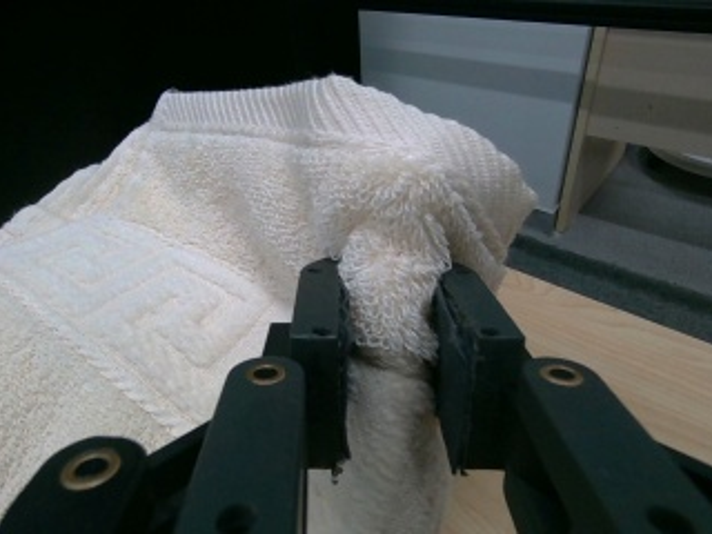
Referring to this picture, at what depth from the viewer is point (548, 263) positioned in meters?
1.386

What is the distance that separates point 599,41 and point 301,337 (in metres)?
1.311

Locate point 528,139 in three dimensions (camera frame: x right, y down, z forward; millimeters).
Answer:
(479, -356, 1355)

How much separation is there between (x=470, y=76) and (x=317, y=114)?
135.2 cm

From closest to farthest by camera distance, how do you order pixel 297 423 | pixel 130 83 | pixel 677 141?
pixel 297 423 → pixel 130 83 → pixel 677 141

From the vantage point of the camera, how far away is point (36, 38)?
723 millimetres

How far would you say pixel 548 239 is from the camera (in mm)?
1467

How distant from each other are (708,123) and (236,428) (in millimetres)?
1377

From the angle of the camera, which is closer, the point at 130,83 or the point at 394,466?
the point at 394,466

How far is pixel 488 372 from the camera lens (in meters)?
0.075

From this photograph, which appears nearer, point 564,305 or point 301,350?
point 301,350

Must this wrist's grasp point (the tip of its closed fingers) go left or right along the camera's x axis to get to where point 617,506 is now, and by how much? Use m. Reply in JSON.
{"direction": "right", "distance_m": 0.021}

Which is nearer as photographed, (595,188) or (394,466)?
(394,466)

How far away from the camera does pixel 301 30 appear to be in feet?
3.584

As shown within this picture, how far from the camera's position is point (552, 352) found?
406mm

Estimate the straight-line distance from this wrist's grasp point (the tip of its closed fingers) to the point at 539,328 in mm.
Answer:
357

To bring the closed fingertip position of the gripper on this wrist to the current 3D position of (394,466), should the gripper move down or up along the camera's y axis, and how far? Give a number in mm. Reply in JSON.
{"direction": "down", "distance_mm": 30}

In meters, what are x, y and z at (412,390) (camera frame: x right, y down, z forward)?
(0.010, 0.023, 0.089)

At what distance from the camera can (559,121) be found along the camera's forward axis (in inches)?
50.31

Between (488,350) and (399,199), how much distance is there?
3.6cm

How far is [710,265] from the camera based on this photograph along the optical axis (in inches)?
51.08

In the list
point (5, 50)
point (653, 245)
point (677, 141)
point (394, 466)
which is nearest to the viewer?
point (394, 466)

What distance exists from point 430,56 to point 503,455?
1457 millimetres

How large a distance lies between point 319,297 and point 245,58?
1.072 meters

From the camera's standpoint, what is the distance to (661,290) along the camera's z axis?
1.265 m

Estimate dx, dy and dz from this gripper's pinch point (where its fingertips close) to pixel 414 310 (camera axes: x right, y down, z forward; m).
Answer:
(0.005, 0.002, -0.022)

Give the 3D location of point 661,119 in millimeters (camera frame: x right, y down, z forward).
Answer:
(725, -351, 1160)
